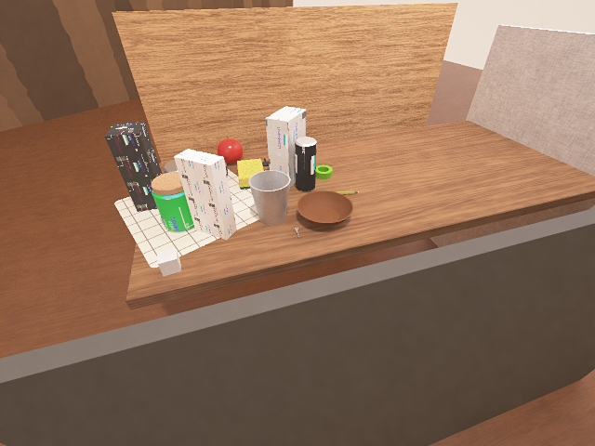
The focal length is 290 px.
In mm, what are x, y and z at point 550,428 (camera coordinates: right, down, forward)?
(761, 619, 878)

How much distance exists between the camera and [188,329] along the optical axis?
0.22 m

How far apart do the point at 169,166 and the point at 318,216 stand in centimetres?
45.5

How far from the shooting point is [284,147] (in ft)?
2.36

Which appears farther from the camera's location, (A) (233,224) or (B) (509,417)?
(B) (509,417)

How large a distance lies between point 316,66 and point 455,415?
1193mm

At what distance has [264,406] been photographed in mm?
343

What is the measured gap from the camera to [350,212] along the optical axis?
646mm

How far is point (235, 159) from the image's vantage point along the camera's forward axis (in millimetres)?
880

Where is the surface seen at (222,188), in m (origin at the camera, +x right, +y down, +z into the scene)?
(-0.145, -0.068, 0.566)

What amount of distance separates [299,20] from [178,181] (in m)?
0.79

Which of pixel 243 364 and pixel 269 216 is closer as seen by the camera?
pixel 243 364

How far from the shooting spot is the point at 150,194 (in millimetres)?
694

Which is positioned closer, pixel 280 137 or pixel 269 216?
pixel 269 216

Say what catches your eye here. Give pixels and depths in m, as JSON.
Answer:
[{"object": "box", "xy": [207, 192], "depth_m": 0.564}, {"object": "cup", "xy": [271, 200], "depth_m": 0.610}, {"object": "jar", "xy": [172, 202], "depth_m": 0.598}]

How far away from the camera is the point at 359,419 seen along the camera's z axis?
48.9 centimetres

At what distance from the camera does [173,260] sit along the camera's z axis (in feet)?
1.76

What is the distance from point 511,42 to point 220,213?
1.10m
